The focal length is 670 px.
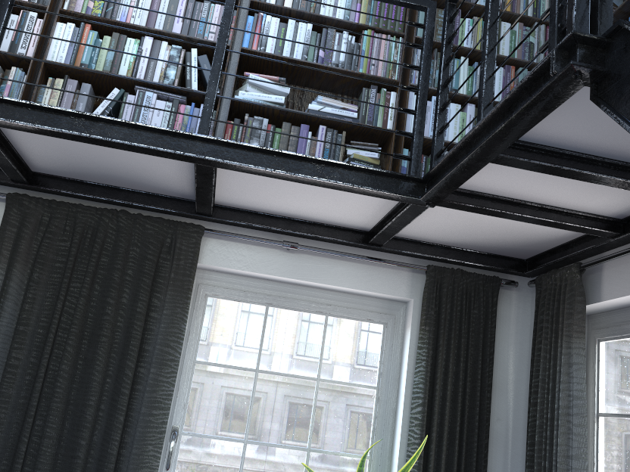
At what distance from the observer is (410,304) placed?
3583mm

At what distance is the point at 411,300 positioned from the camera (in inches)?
140

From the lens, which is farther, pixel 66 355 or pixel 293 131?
pixel 293 131

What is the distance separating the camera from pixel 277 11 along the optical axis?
3519 millimetres

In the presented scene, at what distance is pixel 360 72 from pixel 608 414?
6.62 feet

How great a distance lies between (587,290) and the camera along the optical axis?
309 cm

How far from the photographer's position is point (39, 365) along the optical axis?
120 inches

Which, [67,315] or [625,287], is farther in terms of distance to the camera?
[67,315]

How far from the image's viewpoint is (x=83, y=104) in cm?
320

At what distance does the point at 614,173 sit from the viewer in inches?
87.3

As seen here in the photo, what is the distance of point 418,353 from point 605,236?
3.61 ft

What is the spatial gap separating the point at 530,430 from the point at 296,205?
1516mm

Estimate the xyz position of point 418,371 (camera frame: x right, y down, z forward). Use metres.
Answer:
(0.52, 0.67, 3.37)

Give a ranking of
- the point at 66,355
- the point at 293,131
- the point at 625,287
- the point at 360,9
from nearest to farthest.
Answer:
the point at 625,287 → the point at 66,355 → the point at 293,131 → the point at 360,9

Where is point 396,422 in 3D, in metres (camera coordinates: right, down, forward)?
(0.42, 0.95, 3.47)

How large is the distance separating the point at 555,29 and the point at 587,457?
192cm

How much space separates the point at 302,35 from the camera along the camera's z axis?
3.49 m

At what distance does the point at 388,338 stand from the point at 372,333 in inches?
3.5

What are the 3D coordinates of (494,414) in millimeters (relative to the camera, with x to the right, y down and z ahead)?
(917, 911, 3463)

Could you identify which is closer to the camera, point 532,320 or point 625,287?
point 625,287

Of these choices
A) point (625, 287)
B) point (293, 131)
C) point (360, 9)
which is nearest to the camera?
point (625, 287)

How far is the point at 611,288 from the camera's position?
2902mm

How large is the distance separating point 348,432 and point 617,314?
4.69 ft
